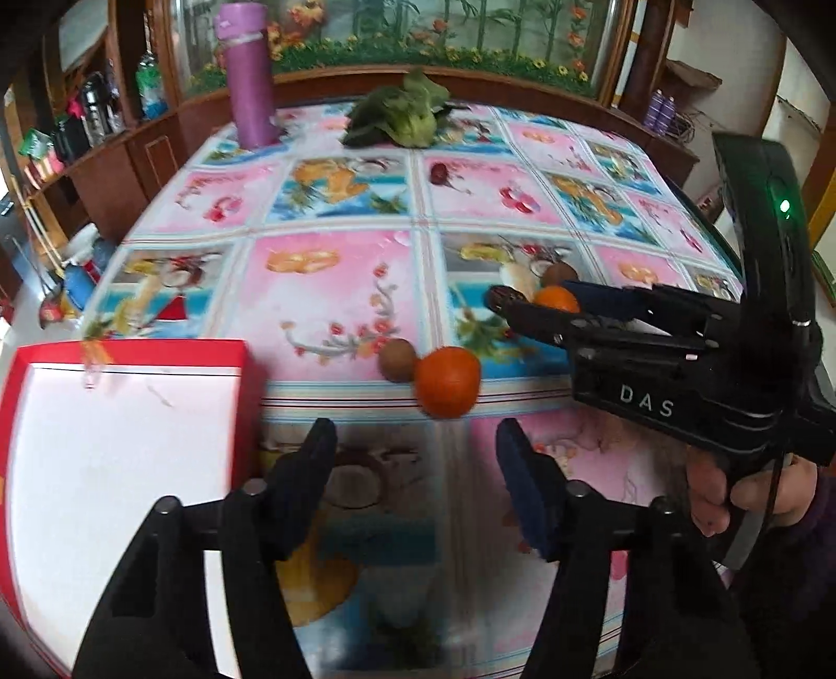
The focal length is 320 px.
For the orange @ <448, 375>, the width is 3 cm.
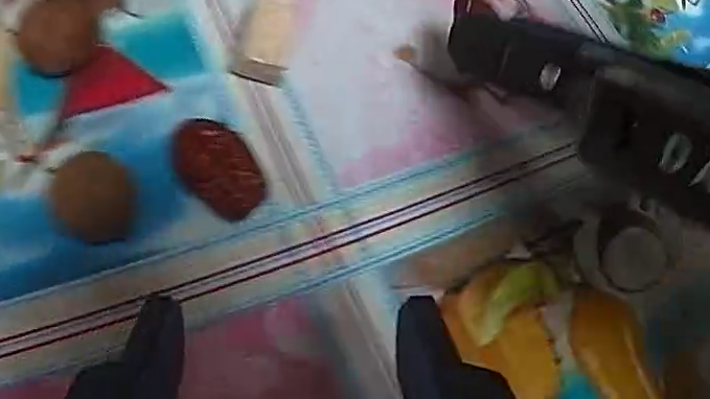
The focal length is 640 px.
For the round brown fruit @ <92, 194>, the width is 2 cm.
